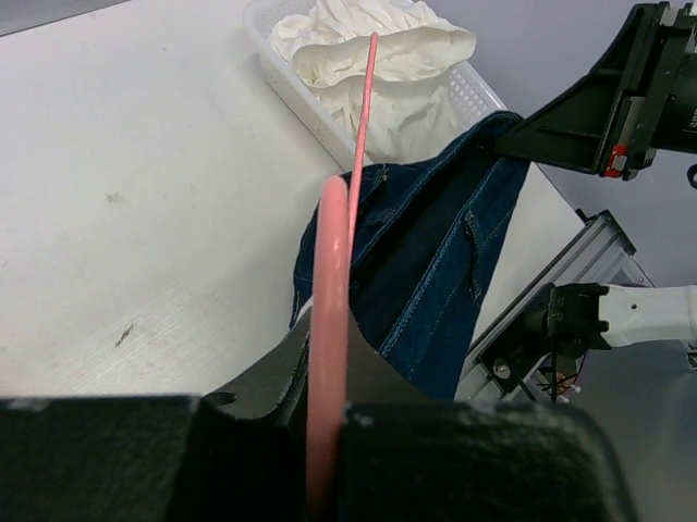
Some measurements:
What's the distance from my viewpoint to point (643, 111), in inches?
Somewhere near 9.8 in.
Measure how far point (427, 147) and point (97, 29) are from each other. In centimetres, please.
Roughly 48.6 cm in a straight line.
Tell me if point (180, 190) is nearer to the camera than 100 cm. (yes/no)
Yes
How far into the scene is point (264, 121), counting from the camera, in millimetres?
Its depth is about 627 mm.
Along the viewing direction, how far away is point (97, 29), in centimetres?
Approximately 58.9 cm.
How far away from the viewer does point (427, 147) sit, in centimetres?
About 58.1 cm from the camera.
